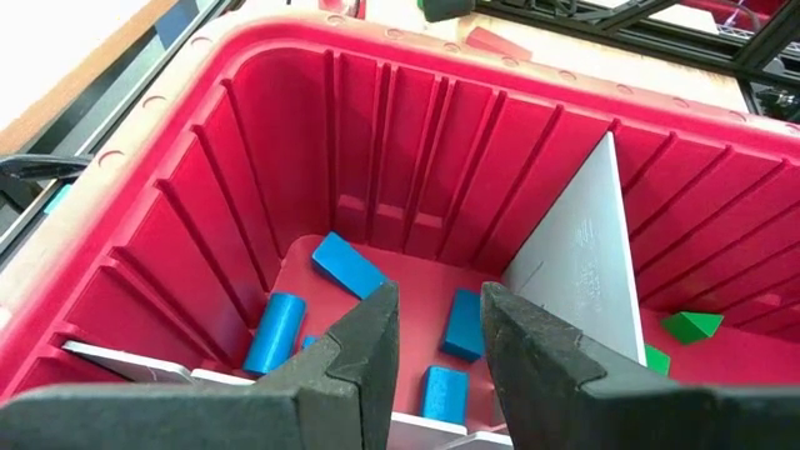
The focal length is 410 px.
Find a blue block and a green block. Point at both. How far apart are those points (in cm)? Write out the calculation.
Blue block: pixel (340, 261), depth ~ 35.0 cm
Green block: pixel (693, 326), depth ~ 35.5 cm
Gap in the image plane ~ 31.6 cm
Depth gap = 35.5 - 35.0 = 0.5 cm
Total distance = sqrt(gap in the image plane**2 + depth gap**2) = sqrt(31.6**2 + 0.5**2) = 31.6 cm
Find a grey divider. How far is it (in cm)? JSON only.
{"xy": [570, 268], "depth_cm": 23.4}
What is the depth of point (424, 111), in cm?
24.1
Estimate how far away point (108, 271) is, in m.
0.147
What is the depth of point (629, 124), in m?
0.220
